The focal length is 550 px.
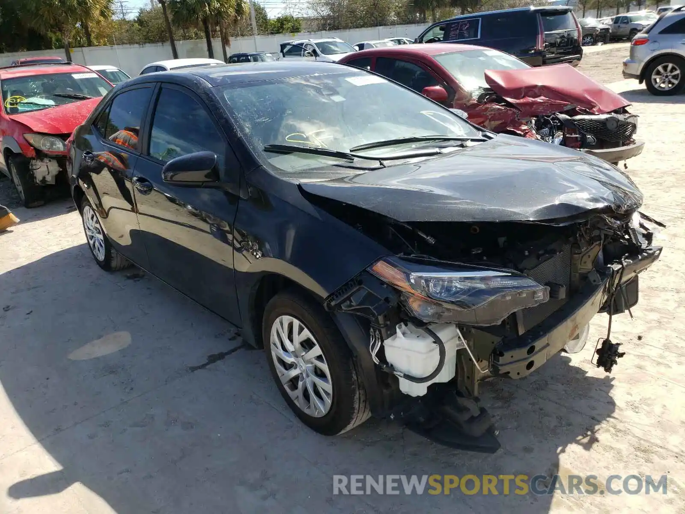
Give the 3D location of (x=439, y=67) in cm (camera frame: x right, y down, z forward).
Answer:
(121, -234, 682)

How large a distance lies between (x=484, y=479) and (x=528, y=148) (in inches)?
75.7

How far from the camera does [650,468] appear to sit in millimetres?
2553

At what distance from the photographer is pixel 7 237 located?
6570 mm

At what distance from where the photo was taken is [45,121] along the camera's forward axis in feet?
24.3

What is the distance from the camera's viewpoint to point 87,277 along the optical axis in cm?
524

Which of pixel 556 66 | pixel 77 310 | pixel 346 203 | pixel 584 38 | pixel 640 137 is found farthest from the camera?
pixel 584 38

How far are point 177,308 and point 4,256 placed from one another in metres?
2.78

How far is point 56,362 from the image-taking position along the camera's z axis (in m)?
3.83

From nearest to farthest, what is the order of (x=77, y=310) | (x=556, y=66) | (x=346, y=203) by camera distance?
1. (x=346, y=203)
2. (x=77, y=310)
3. (x=556, y=66)

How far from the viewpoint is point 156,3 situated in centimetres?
3562

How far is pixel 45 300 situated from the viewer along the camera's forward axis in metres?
4.80

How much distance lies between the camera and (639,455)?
2.63m

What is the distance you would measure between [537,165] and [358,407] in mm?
1505

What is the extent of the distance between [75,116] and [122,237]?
13.3 feet

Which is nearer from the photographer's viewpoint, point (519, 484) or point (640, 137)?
point (519, 484)

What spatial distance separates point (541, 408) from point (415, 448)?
2.46 feet

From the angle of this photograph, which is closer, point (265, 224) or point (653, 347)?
point (265, 224)

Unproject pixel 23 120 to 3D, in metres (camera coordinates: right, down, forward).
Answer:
(-4.29, -1.84, 7.41)

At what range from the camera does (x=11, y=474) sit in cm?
281

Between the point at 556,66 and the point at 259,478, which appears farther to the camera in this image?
the point at 556,66

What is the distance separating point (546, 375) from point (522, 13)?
10189 mm

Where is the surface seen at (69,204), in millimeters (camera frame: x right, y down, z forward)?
(-3920, -752, 7895)
